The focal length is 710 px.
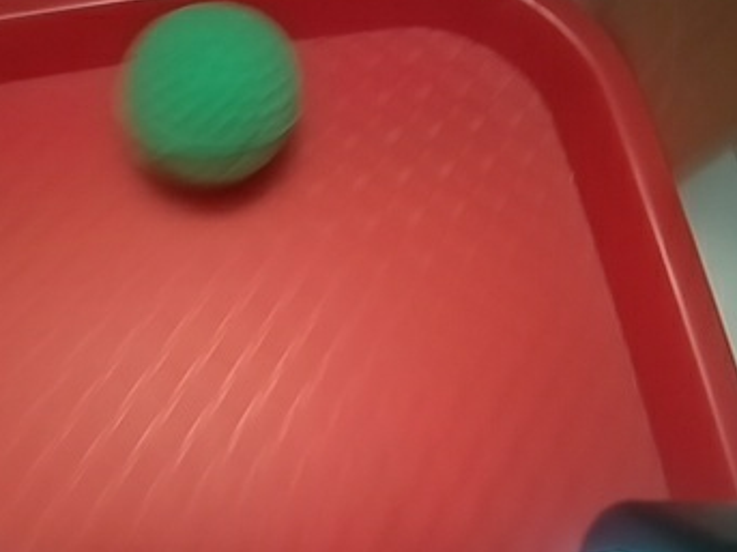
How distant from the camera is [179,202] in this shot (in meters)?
0.190

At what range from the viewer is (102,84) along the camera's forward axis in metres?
0.197

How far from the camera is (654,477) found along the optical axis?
0.645ft

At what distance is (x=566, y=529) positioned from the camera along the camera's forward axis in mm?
187

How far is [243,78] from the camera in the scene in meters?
0.171

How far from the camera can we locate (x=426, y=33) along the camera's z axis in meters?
0.224

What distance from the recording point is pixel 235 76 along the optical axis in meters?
0.171
